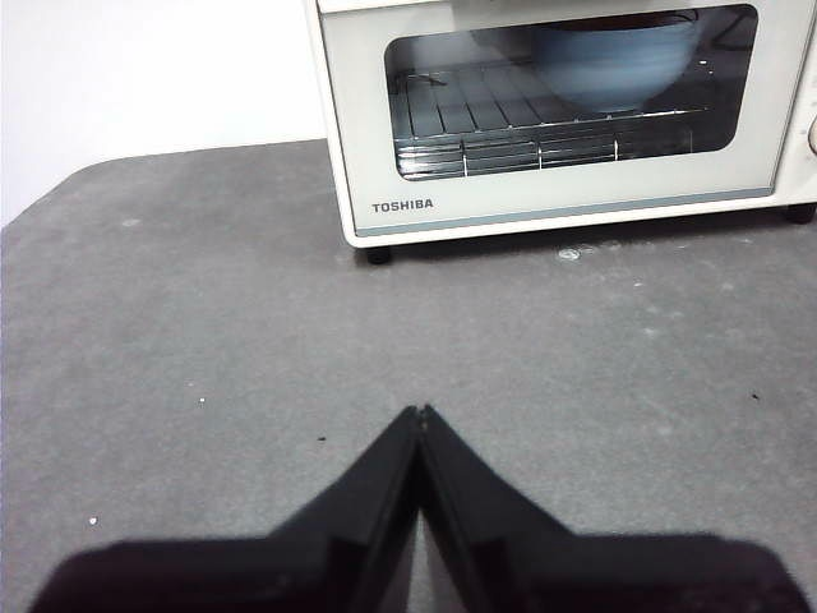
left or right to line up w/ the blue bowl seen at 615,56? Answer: I'm going with right.
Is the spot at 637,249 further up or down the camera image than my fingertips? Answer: The spot at 637,249 is further up in the camera image.
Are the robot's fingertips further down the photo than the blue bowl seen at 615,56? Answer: Yes.
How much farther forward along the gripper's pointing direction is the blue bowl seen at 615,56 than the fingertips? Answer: 277 mm from the fingertips.
